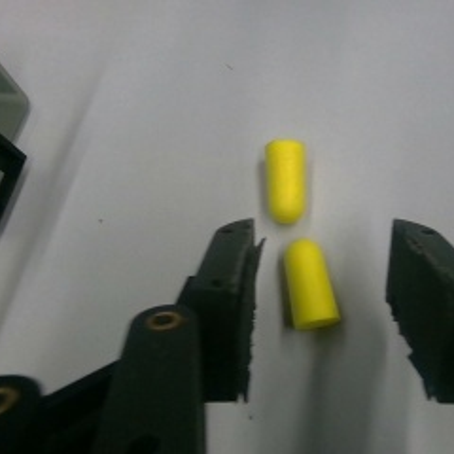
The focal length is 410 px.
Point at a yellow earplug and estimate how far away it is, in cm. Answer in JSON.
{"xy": [313, 307], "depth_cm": 10.6}
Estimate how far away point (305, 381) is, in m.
0.112
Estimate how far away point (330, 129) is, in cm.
14.1
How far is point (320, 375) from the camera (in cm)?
11.2
